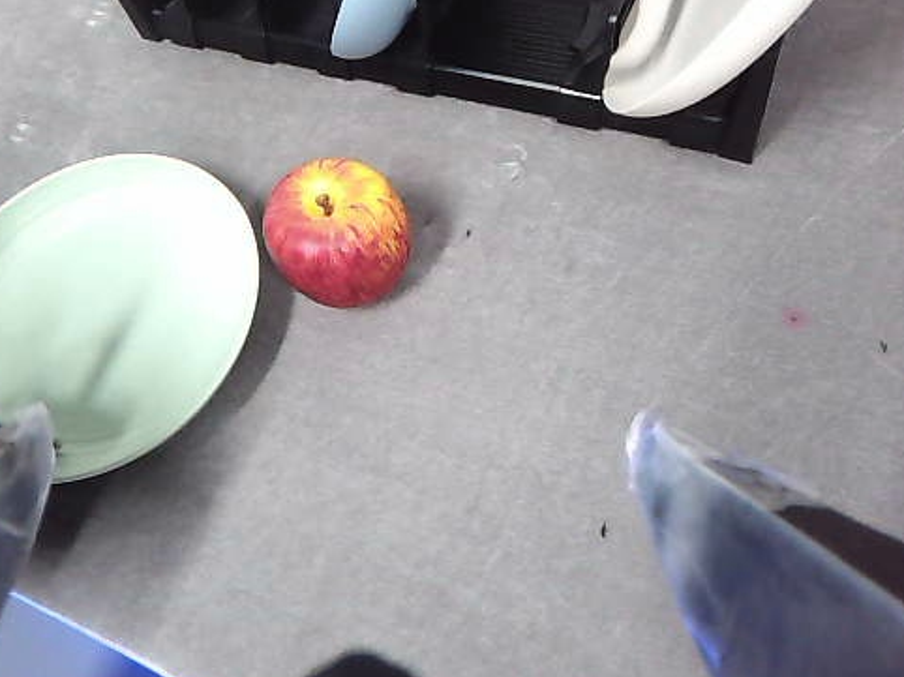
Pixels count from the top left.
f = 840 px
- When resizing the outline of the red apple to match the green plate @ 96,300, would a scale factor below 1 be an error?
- Yes
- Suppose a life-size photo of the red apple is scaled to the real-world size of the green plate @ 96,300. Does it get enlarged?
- Yes
